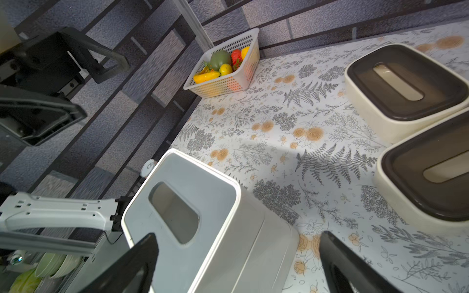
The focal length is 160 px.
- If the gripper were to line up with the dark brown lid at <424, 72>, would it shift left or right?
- right
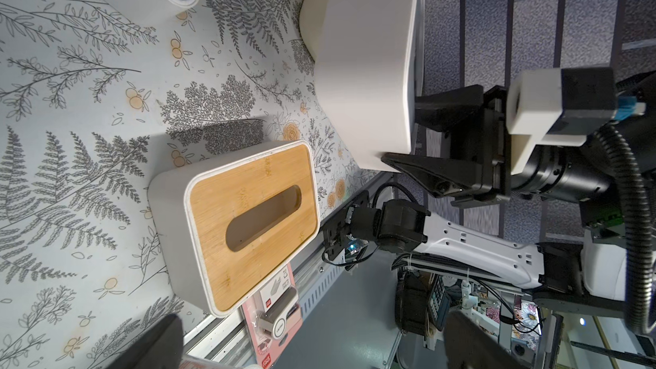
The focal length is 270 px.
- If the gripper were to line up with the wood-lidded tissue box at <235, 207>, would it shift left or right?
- left
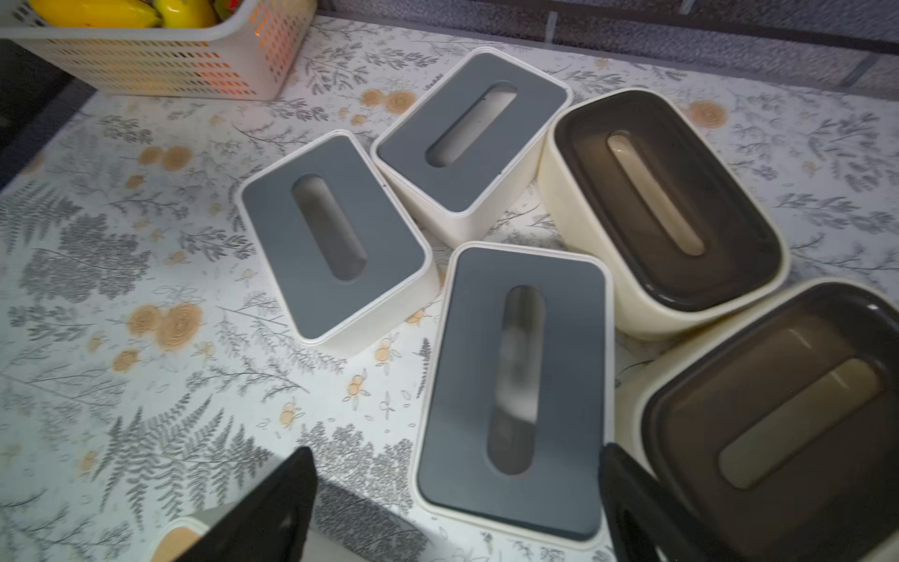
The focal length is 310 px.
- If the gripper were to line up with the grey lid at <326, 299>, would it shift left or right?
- left
